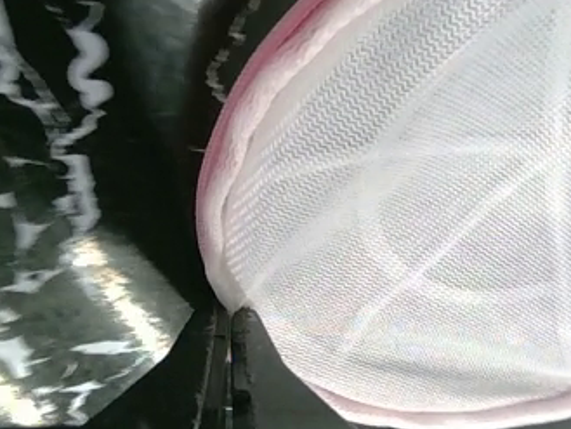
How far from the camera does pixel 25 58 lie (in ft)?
0.330

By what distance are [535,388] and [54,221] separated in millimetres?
140

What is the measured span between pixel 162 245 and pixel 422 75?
5.9cm

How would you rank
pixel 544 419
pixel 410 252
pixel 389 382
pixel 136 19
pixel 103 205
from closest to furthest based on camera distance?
pixel 136 19 < pixel 103 205 < pixel 410 252 < pixel 389 382 < pixel 544 419

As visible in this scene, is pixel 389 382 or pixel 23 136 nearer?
pixel 23 136

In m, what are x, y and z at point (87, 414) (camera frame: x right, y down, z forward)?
(-0.049, 0.049, 0.163)

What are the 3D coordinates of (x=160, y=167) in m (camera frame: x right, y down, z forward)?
(-0.023, -0.008, 0.122)

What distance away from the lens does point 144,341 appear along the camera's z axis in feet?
0.498

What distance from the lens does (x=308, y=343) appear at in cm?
16.2

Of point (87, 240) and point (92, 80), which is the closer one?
point (92, 80)

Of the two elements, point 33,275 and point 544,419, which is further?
point 544,419

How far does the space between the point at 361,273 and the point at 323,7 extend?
6.5 centimetres

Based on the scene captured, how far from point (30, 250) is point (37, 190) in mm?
14

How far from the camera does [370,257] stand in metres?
0.151

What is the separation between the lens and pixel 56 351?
0.144 meters

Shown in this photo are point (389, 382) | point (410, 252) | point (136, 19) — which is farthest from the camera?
point (389, 382)

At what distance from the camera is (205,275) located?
14.5cm

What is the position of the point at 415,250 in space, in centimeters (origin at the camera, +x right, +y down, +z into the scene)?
(2.9, 0.8, 15.4)

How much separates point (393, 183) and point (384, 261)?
0.073ft

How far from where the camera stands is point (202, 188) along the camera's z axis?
12.3 cm

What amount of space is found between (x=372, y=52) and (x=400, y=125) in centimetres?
1.8

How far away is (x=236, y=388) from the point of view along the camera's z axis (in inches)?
3.92

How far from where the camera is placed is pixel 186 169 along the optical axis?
125 millimetres
